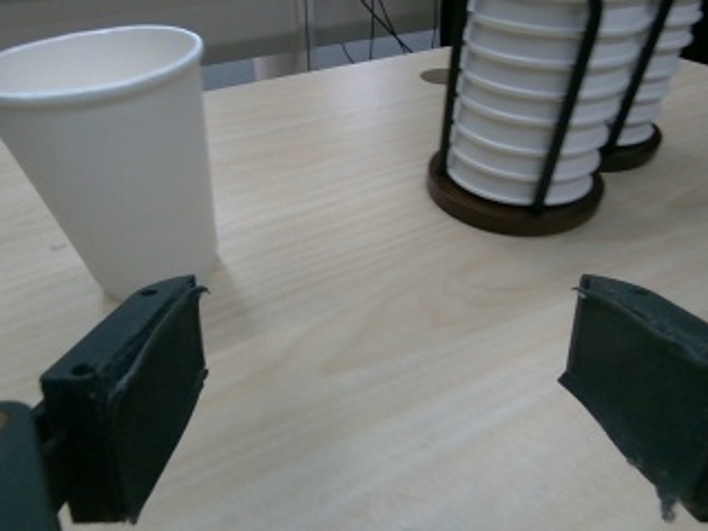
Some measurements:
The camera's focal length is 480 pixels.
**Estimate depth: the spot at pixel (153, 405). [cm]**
8 cm

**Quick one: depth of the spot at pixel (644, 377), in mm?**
78 mm

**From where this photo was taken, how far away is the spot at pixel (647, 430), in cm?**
8 cm

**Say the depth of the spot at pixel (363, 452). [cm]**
17 cm

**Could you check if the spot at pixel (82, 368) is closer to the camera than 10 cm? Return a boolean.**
true

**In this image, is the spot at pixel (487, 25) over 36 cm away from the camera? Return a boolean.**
false

